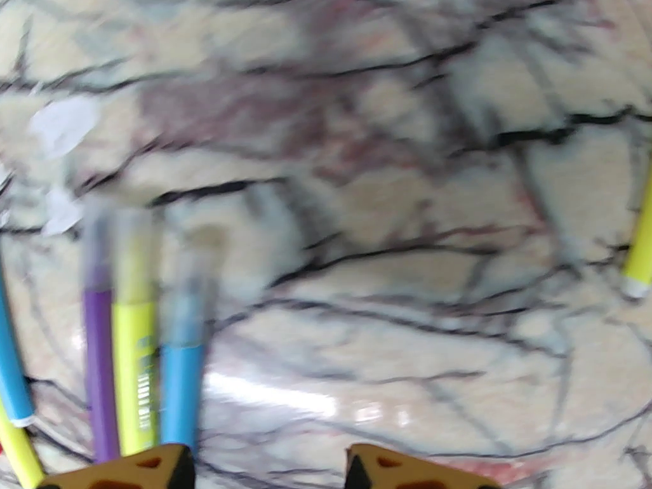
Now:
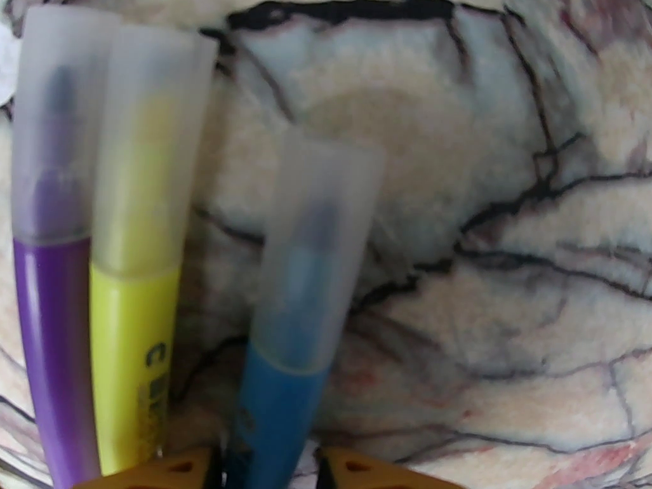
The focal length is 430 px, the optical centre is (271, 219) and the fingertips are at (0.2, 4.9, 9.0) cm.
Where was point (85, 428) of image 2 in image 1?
[110, 392]
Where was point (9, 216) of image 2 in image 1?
[75, 279]
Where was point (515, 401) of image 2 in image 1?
[342, 397]
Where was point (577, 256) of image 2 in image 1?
[352, 302]
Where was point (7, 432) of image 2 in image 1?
[51, 407]
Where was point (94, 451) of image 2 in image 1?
[114, 410]
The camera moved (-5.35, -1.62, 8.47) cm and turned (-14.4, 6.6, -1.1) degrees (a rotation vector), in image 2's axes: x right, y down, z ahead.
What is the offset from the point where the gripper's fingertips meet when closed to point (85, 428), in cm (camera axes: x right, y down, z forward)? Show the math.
Same point in image 1: (110, 392)
Lens distortion: small
Corrected for the turn = (110, 392) rotated by (14.4, -6.6, 1.1) degrees = (61, 278)
Parallax in y = 278 − 428 = -150 px
Pixels from centre = 278 − 219 = 59 px
Depth = (focal length × move down − pixels from centre × move ahead) / parallax = (430 × (-1.62) − 59 × 8.47) / (-150) = (-696.6 − 499.73) / (-150) = -1196.33 / (-150) = 8.0 cm
Right of the camera ≈ -4.2 cm
Down from the camera ≈ 4.7 cm
Offset = (right, down, depth) − fingertips = (-4.2, 4.7, 8.0) − (0.2, 4.9, 9.0) = (-4.4, -0.2, -1.0) cm
Between the fingers? maybe
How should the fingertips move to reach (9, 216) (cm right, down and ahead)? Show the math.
Same point in image 1: (75, 279)
Lens distortion: too large to triangulate
Depth ≈ 7.2 cm
Right of the camera ≈ -5.1 cm
Down from the camera ≈ -0.1 cm
Offset = (right, down, depth) − fingertips = (-5.1, -0.1, 7.2) − (0.2, 4.9, 9.0) = (-5.3, -5.0, -1.8) cm
Between the fingers? no
